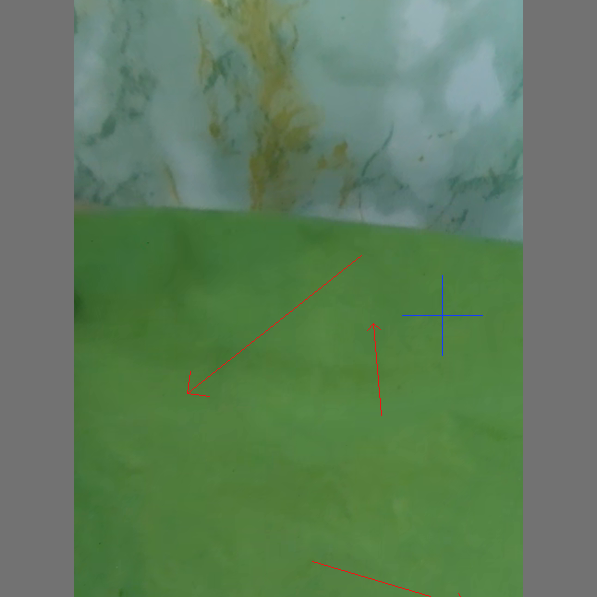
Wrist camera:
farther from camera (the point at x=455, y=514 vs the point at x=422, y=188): The point at x=422, y=188.
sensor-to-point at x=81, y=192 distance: 6.0 inches.
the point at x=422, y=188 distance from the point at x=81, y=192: 3.0 inches.
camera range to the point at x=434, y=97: 5.7 inches.
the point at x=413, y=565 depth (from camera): 5.0 inches.
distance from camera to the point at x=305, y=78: 5.7 inches.
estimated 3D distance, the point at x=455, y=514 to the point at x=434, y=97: 3.7 inches.
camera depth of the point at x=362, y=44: 5.6 inches.
